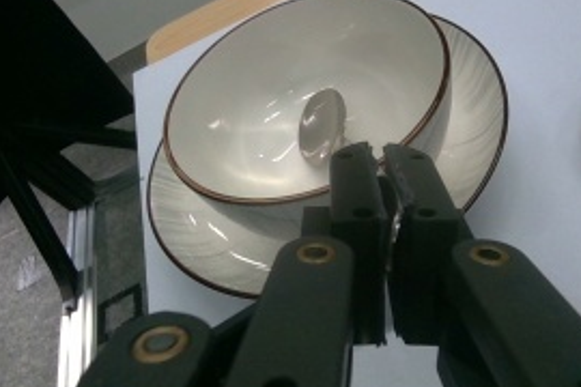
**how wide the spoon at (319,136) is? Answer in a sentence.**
That'd be about 2.0 cm.

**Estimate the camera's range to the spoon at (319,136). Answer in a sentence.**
It's 20.9 cm away.

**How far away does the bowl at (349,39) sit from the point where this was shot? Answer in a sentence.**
That's 21.0 cm.

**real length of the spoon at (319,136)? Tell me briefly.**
3.5 cm or so.

